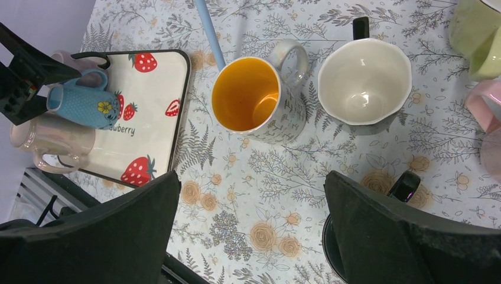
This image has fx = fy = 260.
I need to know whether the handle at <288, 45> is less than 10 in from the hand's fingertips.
yes

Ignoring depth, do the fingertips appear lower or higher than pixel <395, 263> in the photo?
higher

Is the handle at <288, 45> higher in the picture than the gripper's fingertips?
yes

